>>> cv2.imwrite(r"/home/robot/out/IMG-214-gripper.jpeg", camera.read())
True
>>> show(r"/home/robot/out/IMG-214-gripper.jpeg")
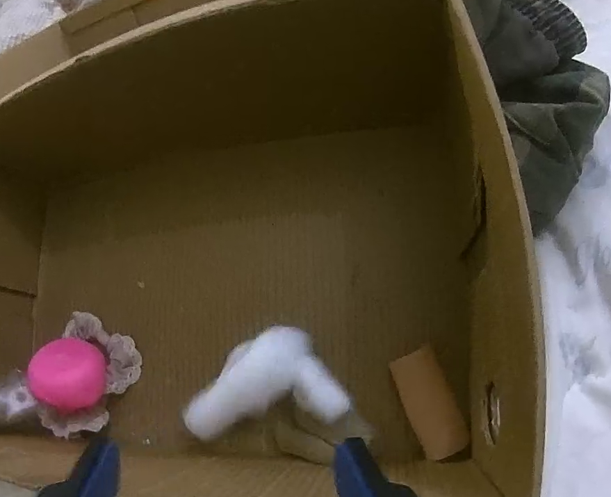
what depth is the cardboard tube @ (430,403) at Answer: 18.1cm
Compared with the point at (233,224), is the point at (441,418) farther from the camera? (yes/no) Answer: no
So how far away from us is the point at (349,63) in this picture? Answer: 18.7cm
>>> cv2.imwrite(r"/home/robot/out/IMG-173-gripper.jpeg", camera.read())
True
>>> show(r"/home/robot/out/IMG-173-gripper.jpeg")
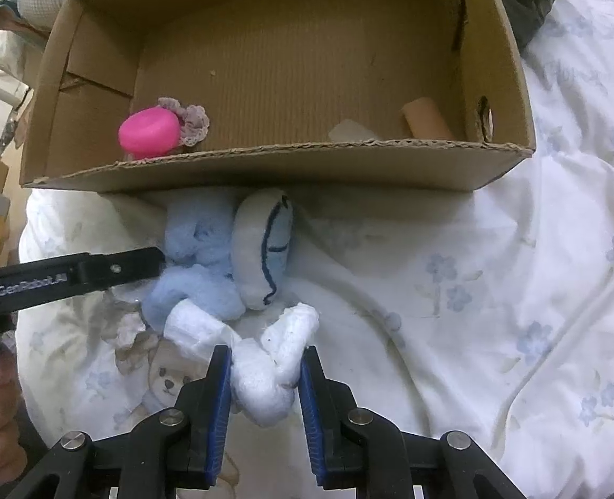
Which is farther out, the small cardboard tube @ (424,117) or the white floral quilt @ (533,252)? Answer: the small cardboard tube
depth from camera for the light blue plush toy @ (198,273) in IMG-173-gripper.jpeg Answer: 15.8cm
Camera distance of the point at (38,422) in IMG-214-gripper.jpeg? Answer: 20.8cm
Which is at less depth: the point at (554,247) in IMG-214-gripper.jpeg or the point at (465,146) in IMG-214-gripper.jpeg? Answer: the point at (465,146) in IMG-214-gripper.jpeg
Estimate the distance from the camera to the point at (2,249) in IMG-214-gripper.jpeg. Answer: 23.5cm
